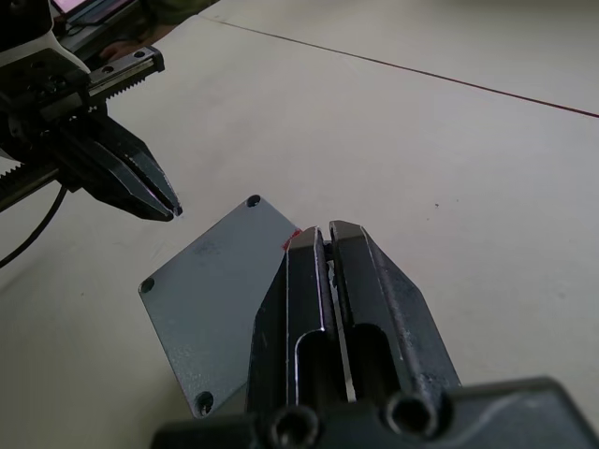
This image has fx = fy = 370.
Pixel (x=534, y=327) is at a depth of 15.1 cm.
The segment joining pixel (x=71, y=151) and pixel (x=232, y=289) has a length of 8.9 cm.
Pixel (x=240, y=279) lies at roughly 14.2 cm from the camera.
In camera coordinates, pixel (x=71, y=151) has a depth of 15.1 cm.
Measured from the camera, pixel (x=553, y=357) is 14.2 cm away.
Seen from the camera, pixel (x=321, y=246) lies at a depth of 9.6 cm.
